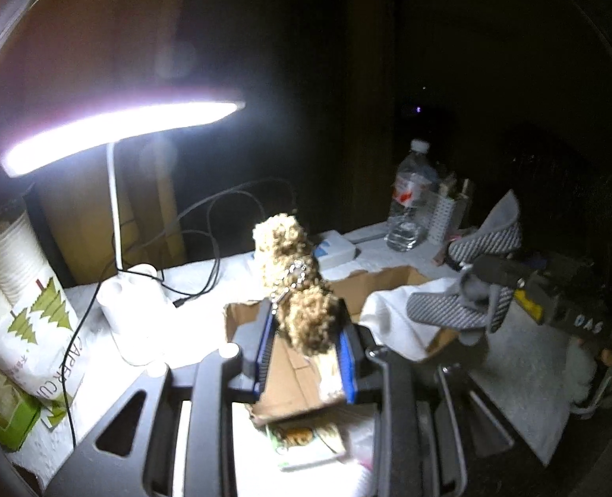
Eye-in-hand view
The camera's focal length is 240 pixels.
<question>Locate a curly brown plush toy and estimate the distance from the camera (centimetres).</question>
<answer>[294, 275], 11 centimetres</answer>
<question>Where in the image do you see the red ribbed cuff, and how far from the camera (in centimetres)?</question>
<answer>Not visible</answer>
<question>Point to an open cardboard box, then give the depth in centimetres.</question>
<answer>[376, 285], 31 centimetres</answer>
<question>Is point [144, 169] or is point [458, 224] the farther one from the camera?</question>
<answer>Point [458, 224]</answer>
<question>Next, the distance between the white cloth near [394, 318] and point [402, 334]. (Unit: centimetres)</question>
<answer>2 centimetres</answer>
